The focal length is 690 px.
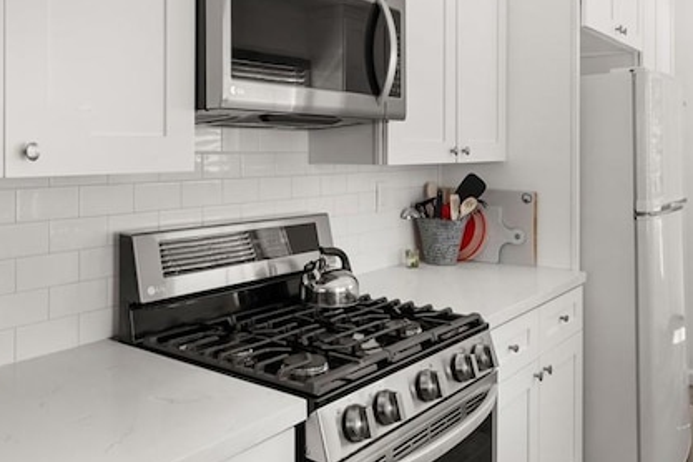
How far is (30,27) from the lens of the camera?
1.24 m

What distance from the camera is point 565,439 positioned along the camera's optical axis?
261cm

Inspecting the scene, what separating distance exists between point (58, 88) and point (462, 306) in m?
1.33

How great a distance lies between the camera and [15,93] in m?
1.22

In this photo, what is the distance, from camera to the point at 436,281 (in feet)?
8.36

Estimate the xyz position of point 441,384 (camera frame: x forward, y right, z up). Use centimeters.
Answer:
(172, 24, -38)

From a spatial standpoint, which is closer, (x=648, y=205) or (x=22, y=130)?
(x=22, y=130)

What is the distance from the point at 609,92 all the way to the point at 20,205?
2146 millimetres

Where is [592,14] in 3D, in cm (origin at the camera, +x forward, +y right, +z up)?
(285, 102, 90)

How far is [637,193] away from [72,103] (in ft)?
6.94

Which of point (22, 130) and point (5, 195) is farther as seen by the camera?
point (5, 195)

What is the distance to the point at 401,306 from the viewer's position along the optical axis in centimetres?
204

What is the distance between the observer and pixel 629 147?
2.67m

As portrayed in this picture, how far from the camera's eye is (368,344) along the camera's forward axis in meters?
1.68

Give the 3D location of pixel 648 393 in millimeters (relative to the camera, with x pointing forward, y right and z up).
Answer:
(2669, 1174, -629)

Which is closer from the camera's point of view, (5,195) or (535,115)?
(5,195)

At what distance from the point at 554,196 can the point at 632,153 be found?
1.12ft

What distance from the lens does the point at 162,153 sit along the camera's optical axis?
1507mm

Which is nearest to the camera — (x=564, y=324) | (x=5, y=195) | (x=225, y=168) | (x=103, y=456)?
(x=103, y=456)

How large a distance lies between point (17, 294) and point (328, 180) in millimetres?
1168

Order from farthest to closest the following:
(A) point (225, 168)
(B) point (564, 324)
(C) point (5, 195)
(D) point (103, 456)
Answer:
(B) point (564, 324)
(A) point (225, 168)
(C) point (5, 195)
(D) point (103, 456)

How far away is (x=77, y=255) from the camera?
5.61ft

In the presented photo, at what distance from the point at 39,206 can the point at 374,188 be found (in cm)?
137
